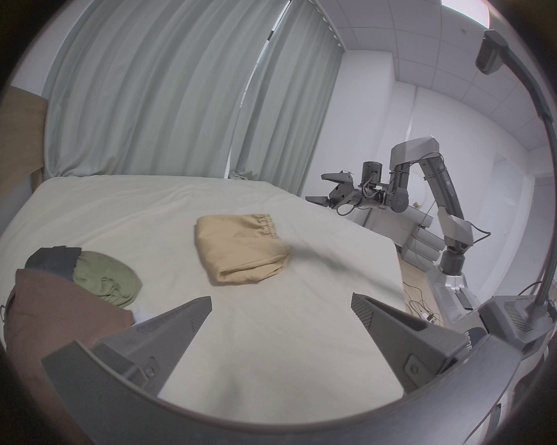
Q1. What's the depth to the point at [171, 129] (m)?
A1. Roughly 0.794 metres.

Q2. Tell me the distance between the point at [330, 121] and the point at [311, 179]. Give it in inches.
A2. Around 36.9 inches, point to point.

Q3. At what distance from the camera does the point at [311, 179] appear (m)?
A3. That's 2.198 metres.

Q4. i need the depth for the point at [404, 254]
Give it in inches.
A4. That's 73.2 inches.

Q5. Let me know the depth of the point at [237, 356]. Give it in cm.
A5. Estimated at 16.5 centimetres.

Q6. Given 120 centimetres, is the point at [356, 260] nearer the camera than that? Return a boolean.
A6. true

